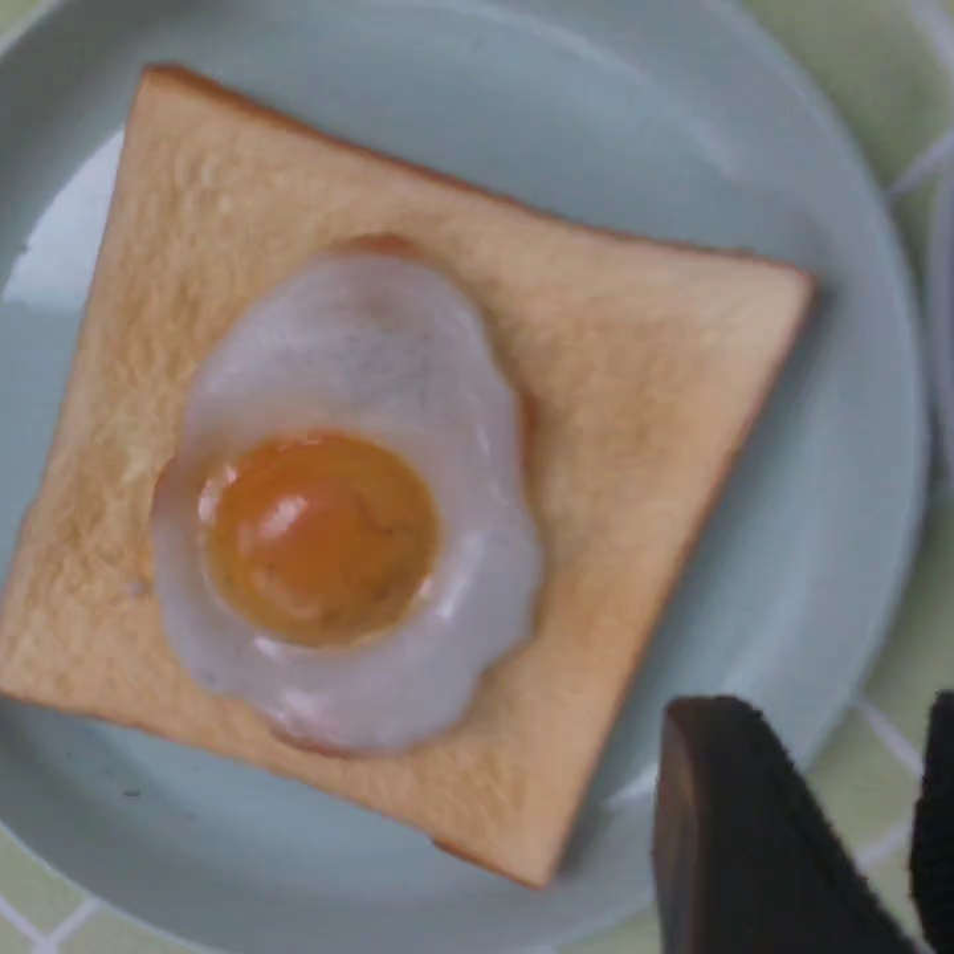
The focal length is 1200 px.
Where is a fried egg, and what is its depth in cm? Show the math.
Position in the image: (343, 525)
Edge pixels: (305, 264), (373, 750)
Size in pixels = √((373 − 305)² + (750 − 264)²) = 491 px
True size ≈ 7.9 cm
Distance from the camera = focal length × true size ÷ size in pixels = 1200 × 7.9 ÷ 491 = 19.3 cm
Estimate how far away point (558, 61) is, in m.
0.195
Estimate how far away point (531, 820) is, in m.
0.204
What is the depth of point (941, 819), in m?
0.112
